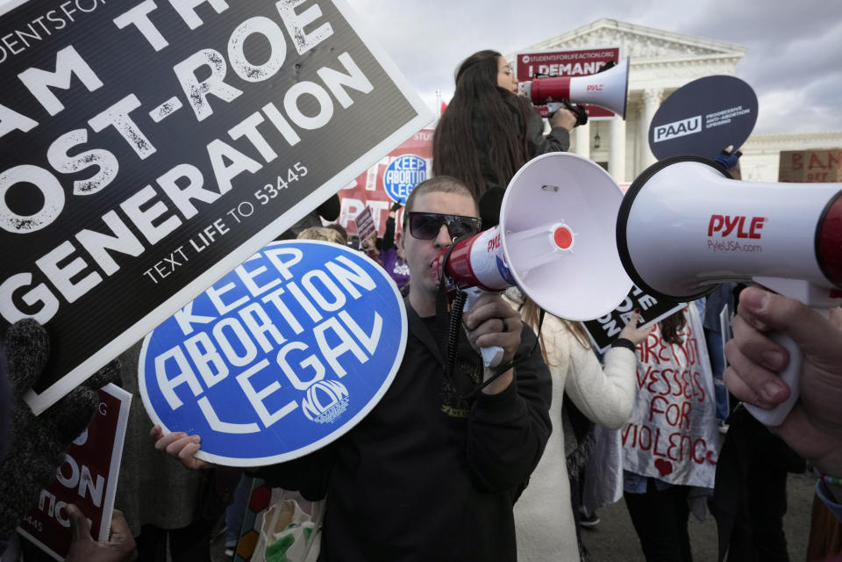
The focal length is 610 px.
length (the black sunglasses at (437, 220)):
14 cm
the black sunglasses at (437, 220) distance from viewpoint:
118 cm
